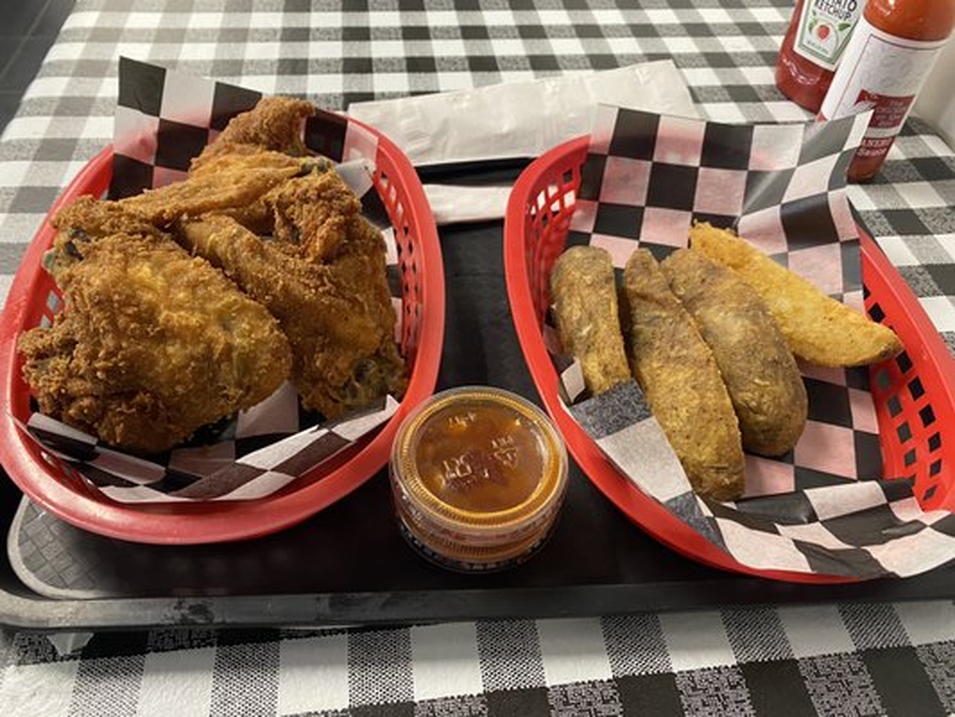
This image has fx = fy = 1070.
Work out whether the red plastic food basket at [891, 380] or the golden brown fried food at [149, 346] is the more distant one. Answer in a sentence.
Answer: Between the golden brown fried food at [149, 346] and the red plastic food basket at [891, 380], the one that lies farther from the camera is the red plastic food basket.
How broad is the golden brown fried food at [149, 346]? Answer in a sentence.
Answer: In reality, the golden brown fried food at [149, 346] is 76 mm wide.
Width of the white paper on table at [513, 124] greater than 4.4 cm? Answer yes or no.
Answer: yes
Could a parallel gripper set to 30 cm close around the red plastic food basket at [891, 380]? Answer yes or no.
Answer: yes
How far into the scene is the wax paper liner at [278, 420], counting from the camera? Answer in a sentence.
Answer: The camera sees the wax paper liner at [278, 420] at a depth of 429 mm.
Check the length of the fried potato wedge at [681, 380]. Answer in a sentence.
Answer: The actual length of the fried potato wedge at [681, 380] is close to 103 mm.
